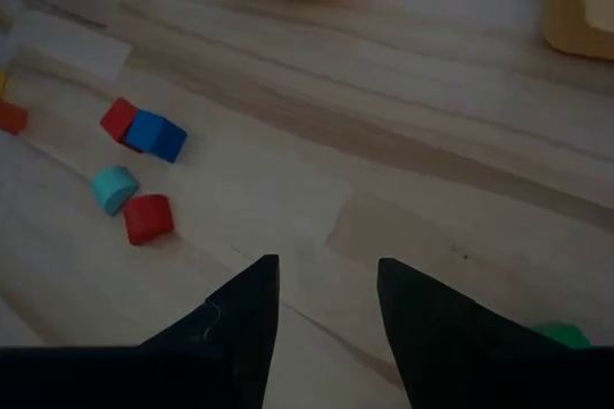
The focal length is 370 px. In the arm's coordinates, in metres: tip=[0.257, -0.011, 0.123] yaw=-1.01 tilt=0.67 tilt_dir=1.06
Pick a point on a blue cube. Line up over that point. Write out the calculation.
Blue cube: pixel (156, 136)
Spot straight below the gripper: (393, 279)
Gap right in the picture ~ -0.172 m
Gap up in the picture ~ 0.112 m
Picture right, in the arm's axes = (cos(yaw), sin(yaw)) = (cos(-1.01), sin(-1.01)) = (0.532, -0.847)
Picture up, in the arm's axes = (-sin(yaw), cos(yaw)) = (0.847, 0.532)
Move = gap right * picture right + gap up * picture up = -0.172 * (0.532, -0.847) + 0.112 * (0.847, 0.532) = (0.003, 0.205) m
Target = tip + move = (0.257, -0.011) + (0.003, 0.205) = (0.260, 0.194) m
Distance to move = sqrt(0.003**2 + 0.205**2) = 0.205 m
Lined up before moving (within 0.02 m)? 0.205 >= 0.02, so no
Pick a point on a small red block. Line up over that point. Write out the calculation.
Small red block: pixel (118, 118)
Spot straight below the gripper: (393, 279)
Gap right in the picture ~ -0.212 m
Gap up in the picture ~ 0.133 m
Picture right, in the arm's axes = (cos(yaw), sin(yaw)) = (cos(-1.01), sin(-1.01)) = (0.532, -0.847)
Picture up, in the arm's axes = (-sin(yaw), cos(yaw)) = (0.847, 0.532)
Move = gap right * picture right + gap up * picture up = -0.212 * (0.532, -0.847) + 0.133 * (0.847, 0.532) = (0.000, 0.250) m
Target = tip + move = (0.257, -0.011) + (0.000, 0.250) = (0.257, 0.239) m
Distance to move = sqrt(0.000**2 + 0.250**2) = 0.250 m
Lined up before moving (within 0.02 m)? 0.250 >= 0.02, so no
